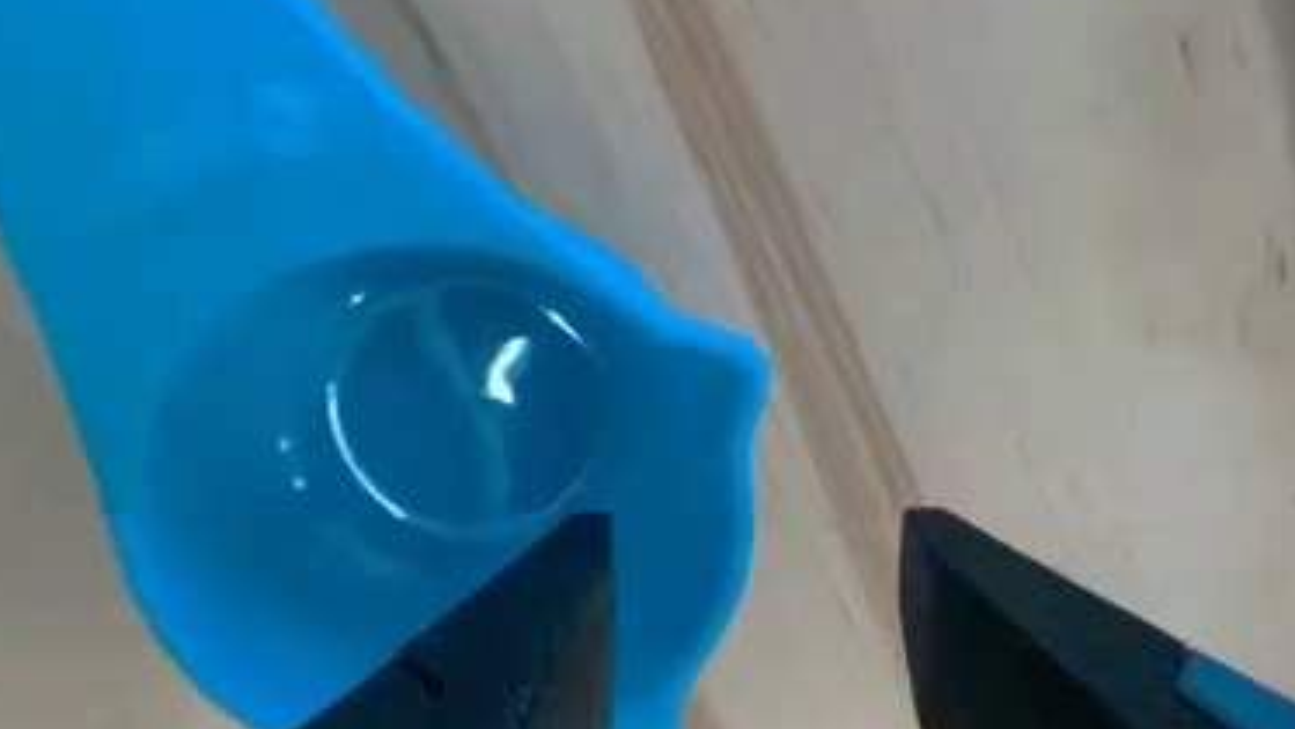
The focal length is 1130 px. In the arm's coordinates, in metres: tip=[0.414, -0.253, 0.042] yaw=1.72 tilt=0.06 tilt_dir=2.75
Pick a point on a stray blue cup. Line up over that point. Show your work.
Stray blue cup: pixel (383, 376)
Going straight down, the gripper lands at: (763, 515)
Gap right in the picture ≈ -0.043 m
Gap up in the picture ≈ 0.009 m
Picture right, in the arm's axes = (cos(yaw), sin(yaw)) = (cos(1.72), sin(1.72)) = (-0.149, 0.989)
Picture up, in the arm's axes = (-sin(yaw), cos(yaw)) = (-0.989, -0.149)
Move = gap right × picture right + gap up × picture up = -0.043 × (-0.149, 0.989) + 0.009 × (-0.989, -0.149) = (-0.002, -0.044) m
New position = tip + move = (0.414, -0.253) + (-0.002, -0.044) = (0.412, -0.297) m
Length of the move = √((-0.002)² + (-0.044)²) = 0.044 m
Already lined up (within 0.02 m)? 0.044 ≥ 0.02, so no
